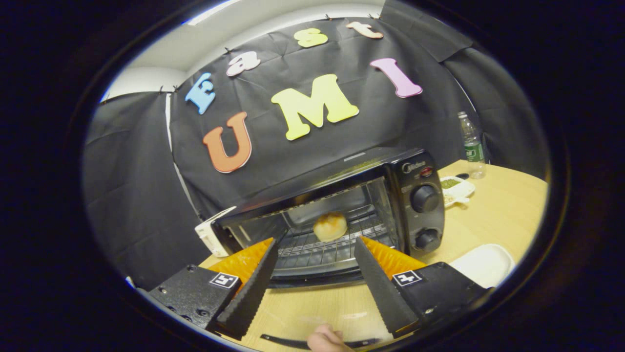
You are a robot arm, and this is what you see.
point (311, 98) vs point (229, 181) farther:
point (229, 181)
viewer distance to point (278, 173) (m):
0.70
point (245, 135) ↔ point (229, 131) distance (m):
0.11
